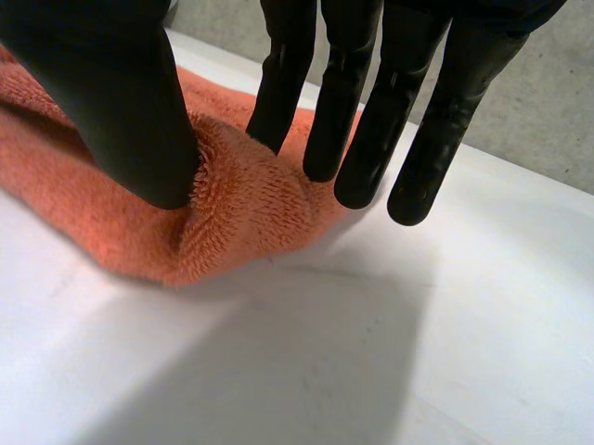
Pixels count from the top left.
Query: Are the camera and pixel (582, 303) separated by more than 38 centimetres?
Result: Nope.
Query: What is the depth value of pixel (550, 138) (cm)? Round it. Leave out the unit.
Result: 53
Query: Does the camera see pixel (322, 72) from a shorter distance than pixel (556, 207)?
Result: Nope.
Query: Which sits further from the lens, pixel (510, 113) or pixel (46, 332)?
Result: pixel (510, 113)
Query: camera to pixel (578, 95) distance pls
Use cm. Round it. Leave out the unit.
Result: 50
